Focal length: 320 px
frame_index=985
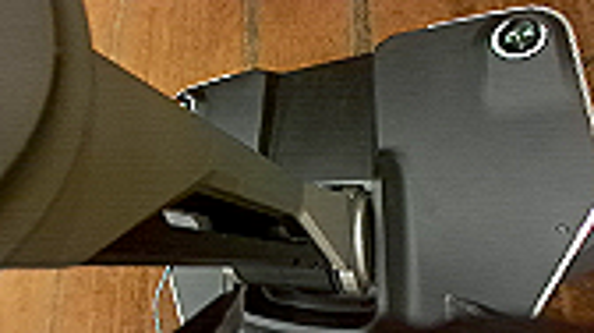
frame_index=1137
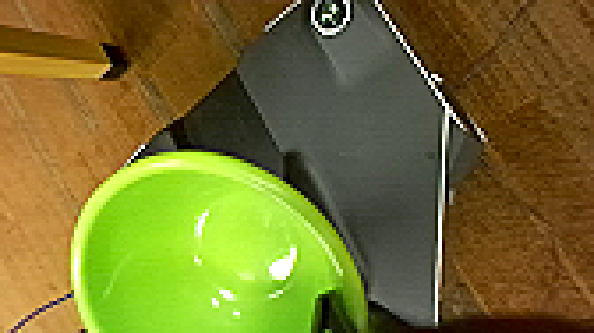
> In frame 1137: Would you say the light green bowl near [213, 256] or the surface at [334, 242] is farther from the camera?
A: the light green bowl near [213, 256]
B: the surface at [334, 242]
A: the light green bowl near [213, 256]
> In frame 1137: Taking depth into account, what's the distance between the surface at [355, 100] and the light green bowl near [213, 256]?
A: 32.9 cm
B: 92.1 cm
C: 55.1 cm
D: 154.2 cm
A: 32.9 cm
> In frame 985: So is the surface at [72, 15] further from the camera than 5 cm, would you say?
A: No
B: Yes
B: Yes
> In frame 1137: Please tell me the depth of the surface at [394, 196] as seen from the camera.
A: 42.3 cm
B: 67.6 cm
A: 42.3 cm
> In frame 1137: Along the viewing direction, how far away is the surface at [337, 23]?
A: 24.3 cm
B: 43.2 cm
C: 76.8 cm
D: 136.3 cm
B: 43.2 cm
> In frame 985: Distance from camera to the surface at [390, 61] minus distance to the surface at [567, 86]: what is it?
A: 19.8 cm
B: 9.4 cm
B: 9.4 cm
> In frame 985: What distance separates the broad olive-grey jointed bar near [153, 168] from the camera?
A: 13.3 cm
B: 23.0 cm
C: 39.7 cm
A: 13.3 cm
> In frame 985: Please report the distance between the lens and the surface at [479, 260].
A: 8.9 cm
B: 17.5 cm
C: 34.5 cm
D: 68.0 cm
C: 34.5 cm
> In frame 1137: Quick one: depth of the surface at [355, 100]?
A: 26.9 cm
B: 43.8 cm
B: 43.8 cm
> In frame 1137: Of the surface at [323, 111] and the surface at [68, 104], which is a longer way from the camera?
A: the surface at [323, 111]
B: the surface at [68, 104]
B: the surface at [68, 104]
